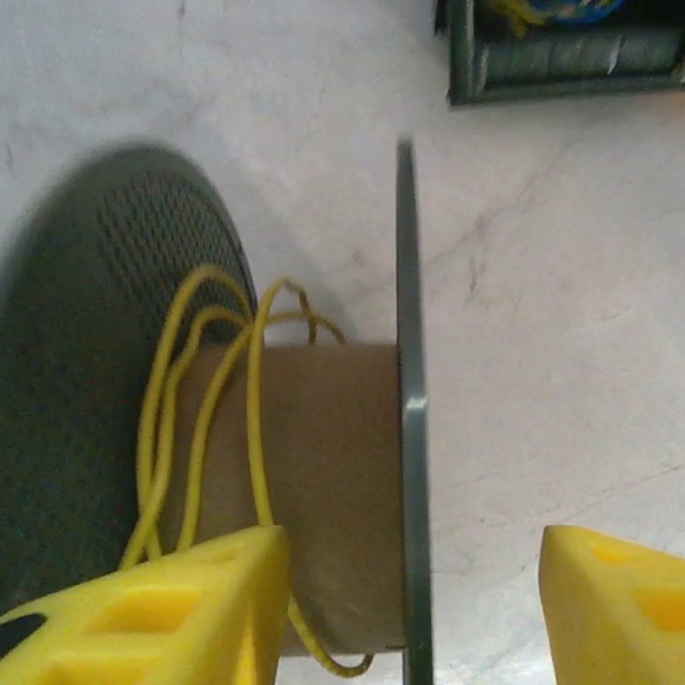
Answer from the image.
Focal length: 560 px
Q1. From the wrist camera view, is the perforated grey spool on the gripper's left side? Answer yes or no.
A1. Yes

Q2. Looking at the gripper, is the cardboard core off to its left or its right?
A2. Left

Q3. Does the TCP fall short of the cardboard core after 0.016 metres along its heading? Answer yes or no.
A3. Yes

